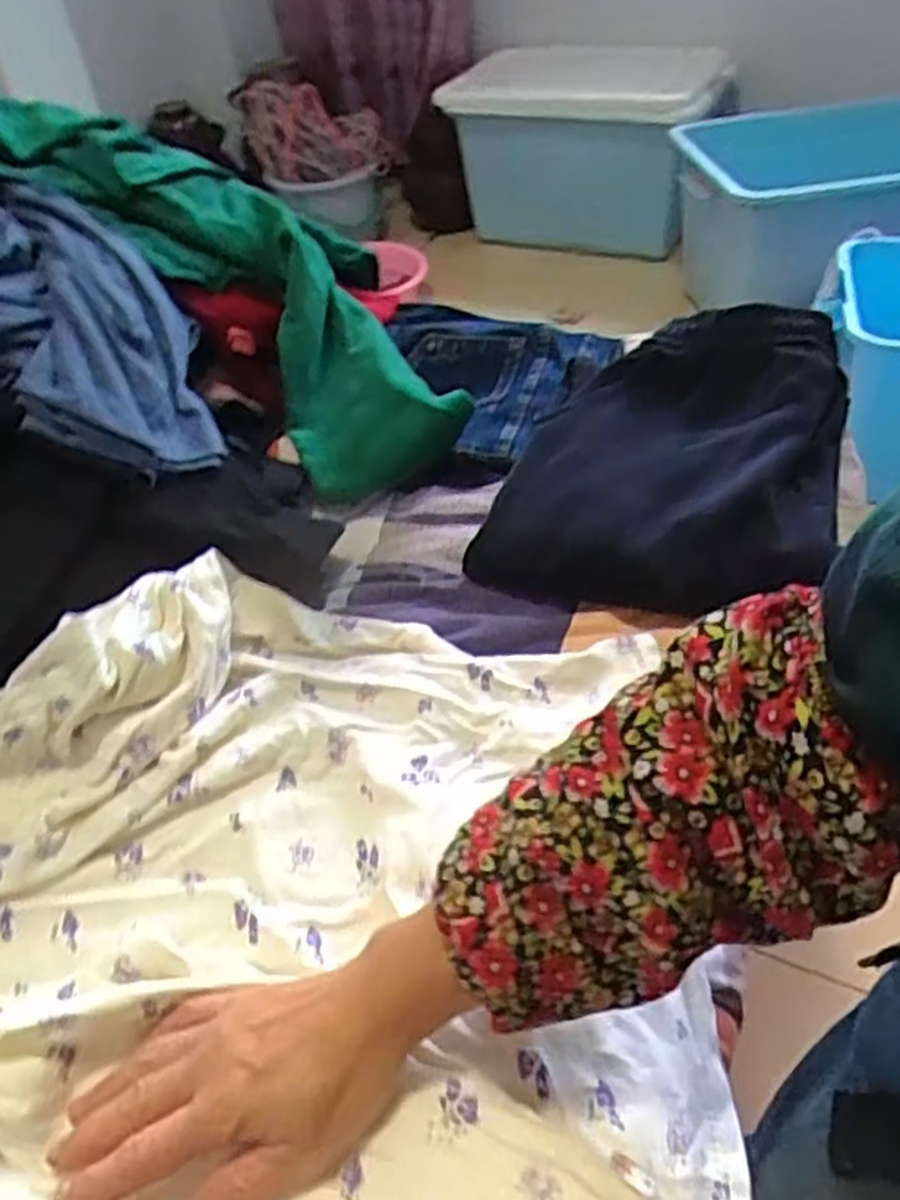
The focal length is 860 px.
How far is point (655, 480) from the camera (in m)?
0.630
